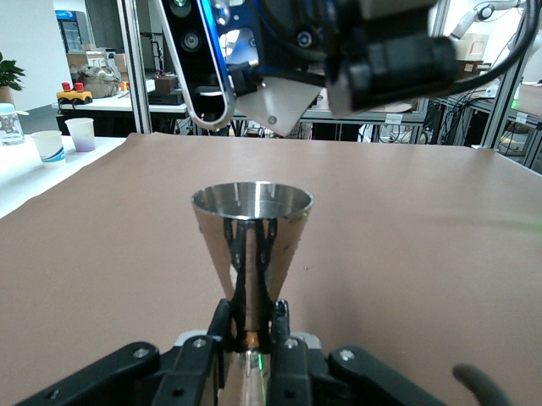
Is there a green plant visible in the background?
Yes
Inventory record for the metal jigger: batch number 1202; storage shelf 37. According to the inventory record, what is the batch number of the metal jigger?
1202
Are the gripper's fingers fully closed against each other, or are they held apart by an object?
Held apart by an object
I need to know: is the spot at [67, 167] nearer the camera than the spot at [118, 329] is?
Nope
What's nearer the camera in this picture, the spot at [207, 52] or the upright steel jigger at [251, 244]?
The upright steel jigger at [251, 244]
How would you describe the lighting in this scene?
Bright indoor lighting
